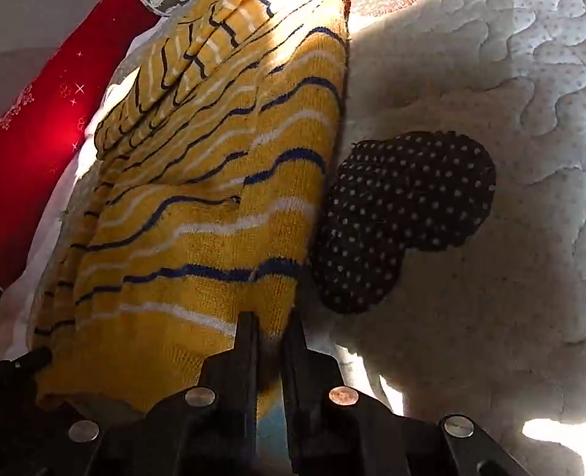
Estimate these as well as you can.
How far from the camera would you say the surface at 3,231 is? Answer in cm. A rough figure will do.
I'd say 66 cm.

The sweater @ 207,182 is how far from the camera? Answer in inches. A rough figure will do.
Approximately 9 in.

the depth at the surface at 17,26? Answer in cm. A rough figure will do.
About 136 cm from the camera.

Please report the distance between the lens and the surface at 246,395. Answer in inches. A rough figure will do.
The surface at 246,395 sits about 3 in away.

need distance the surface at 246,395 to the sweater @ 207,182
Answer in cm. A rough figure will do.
Roughly 15 cm in a straight line.

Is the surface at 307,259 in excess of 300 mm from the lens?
Nope

